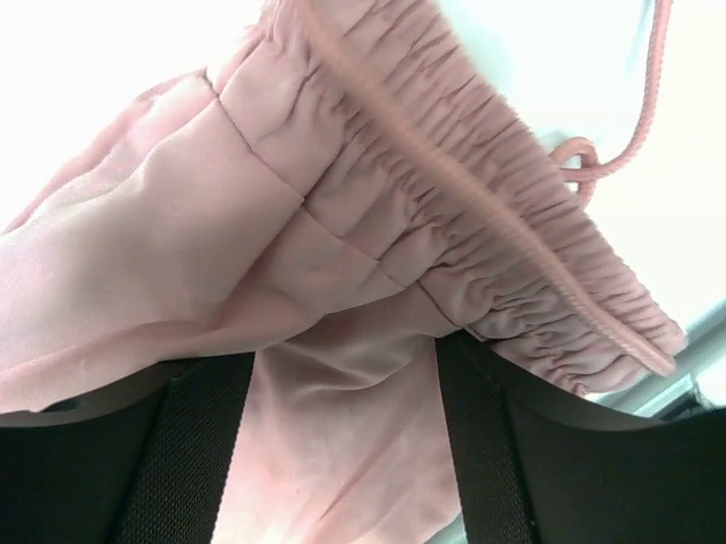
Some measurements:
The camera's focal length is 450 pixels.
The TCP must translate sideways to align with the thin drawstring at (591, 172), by 8.0 centimetres right.
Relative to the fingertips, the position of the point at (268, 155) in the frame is higher.
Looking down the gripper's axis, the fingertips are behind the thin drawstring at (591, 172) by 3.7 centimetres.
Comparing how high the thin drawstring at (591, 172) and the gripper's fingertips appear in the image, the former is higher.
